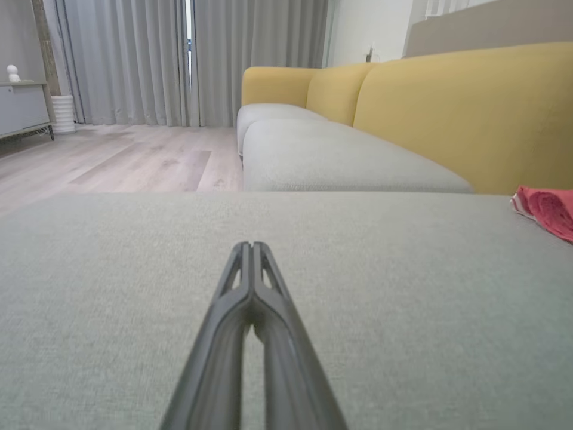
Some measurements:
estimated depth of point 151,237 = 31.0 cm
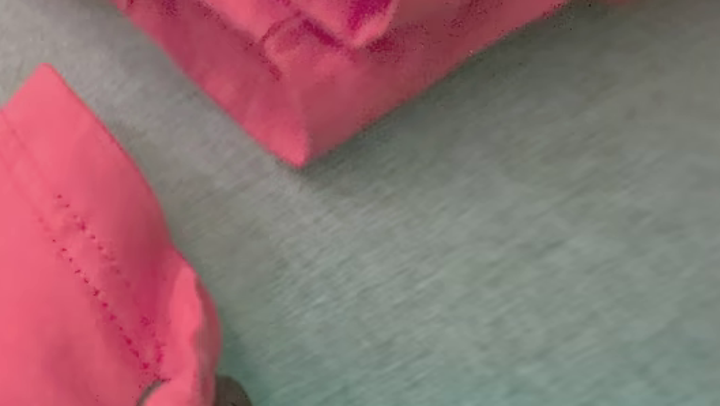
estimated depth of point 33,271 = 11.1 cm
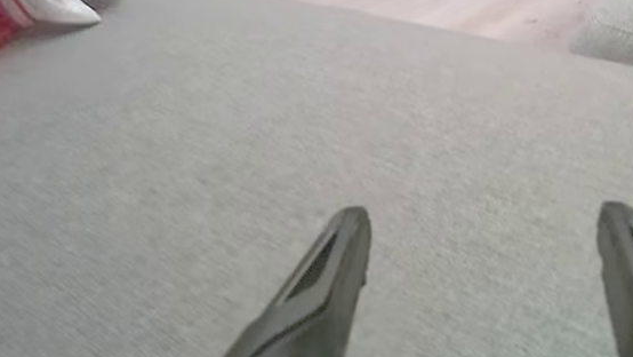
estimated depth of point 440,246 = 17.9 cm
